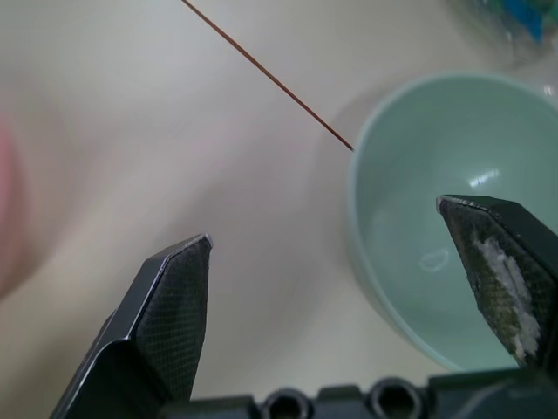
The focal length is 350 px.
Checking: how far is the spot at (136,48) from my camera right now in centimetres?
Looks like 20.9 cm.

What distance is the spot at (472,216) from the camera at in centimetres?
Its depth is about 8.4 cm.

Can you tell me whether the spot at (556,236) or the spot at (156,12) is closer to the camera?
The spot at (556,236) is in front.

In this picture, how far from the camera is the spot at (138,225) in centimetres?
Its depth is about 18.5 cm.

